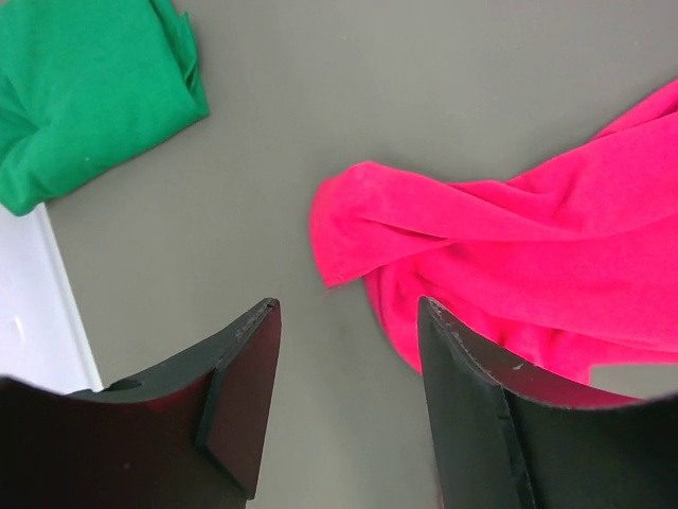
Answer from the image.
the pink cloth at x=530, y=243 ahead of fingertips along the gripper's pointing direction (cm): 9.4
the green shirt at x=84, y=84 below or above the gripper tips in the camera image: above
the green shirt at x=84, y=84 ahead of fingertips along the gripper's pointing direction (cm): 24.3
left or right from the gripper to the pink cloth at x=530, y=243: right
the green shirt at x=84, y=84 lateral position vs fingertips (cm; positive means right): -21.9
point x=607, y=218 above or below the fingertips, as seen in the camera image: above
